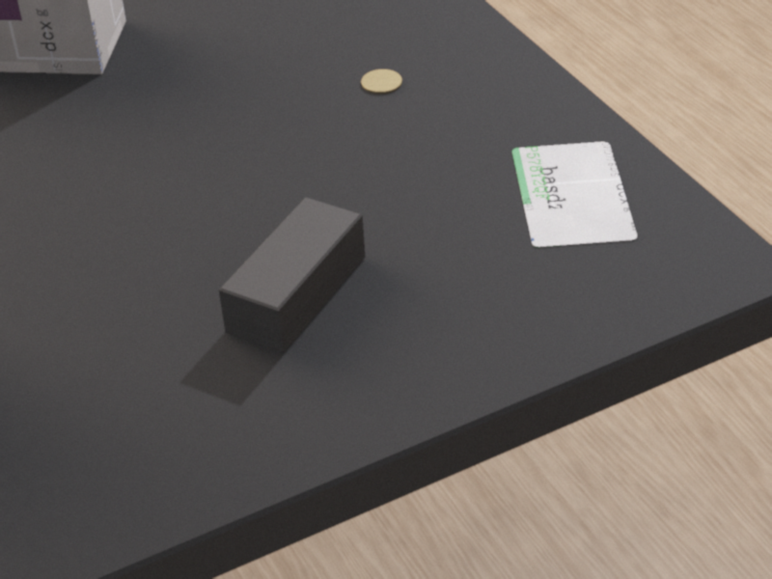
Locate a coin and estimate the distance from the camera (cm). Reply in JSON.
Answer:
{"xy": [381, 81], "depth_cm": 88.4}

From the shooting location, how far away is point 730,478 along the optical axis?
64.97 inches

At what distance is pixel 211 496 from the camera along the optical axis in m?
0.649

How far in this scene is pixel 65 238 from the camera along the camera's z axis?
0.788m

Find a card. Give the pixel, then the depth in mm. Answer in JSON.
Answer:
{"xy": [572, 195], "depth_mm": 797}

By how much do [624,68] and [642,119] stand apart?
0.136m

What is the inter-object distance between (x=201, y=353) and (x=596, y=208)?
0.732 feet

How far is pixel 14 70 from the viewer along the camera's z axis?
91.1 cm

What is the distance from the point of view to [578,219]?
78.1 cm

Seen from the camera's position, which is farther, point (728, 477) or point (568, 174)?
point (728, 477)

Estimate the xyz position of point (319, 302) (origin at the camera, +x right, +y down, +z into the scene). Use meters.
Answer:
(-0.032, 0.006, 0.733)

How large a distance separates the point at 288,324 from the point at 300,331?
16mm

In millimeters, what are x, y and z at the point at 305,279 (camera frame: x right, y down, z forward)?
(-38, -5, 711)

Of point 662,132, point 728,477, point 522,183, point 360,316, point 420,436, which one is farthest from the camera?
point 662,132

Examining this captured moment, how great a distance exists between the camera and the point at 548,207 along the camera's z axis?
789 mm

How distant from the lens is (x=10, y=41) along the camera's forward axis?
2.944 feet

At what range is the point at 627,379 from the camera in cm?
71.2

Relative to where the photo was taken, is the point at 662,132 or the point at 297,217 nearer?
the point at 297,217

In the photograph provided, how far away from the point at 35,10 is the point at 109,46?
5.5cm
